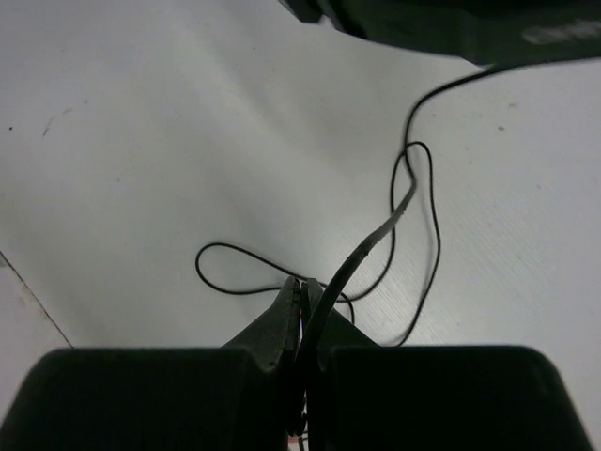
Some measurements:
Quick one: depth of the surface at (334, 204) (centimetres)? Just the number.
37.5
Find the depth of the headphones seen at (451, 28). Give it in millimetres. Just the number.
87
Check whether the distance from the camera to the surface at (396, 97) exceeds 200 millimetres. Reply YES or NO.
YES.
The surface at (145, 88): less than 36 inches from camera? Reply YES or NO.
YES.
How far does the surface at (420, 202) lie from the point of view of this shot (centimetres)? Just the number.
37.2
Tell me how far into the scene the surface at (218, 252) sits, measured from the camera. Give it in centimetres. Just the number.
37.9
